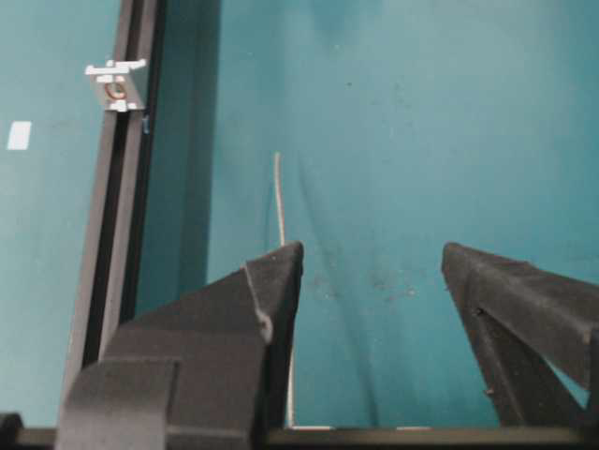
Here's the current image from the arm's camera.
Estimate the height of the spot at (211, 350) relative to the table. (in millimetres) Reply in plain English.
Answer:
Its height is 207 mm.
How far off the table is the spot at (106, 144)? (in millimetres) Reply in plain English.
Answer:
Its height is 36 mm.
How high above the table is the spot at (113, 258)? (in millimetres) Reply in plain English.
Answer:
Its height is 36 mm.
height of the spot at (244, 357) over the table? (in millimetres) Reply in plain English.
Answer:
Its height is 208 mm.
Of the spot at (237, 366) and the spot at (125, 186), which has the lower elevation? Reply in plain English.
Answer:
The spot at (125, 186) is lower.
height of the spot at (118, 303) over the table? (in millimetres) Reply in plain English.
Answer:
It's 36 mm up.
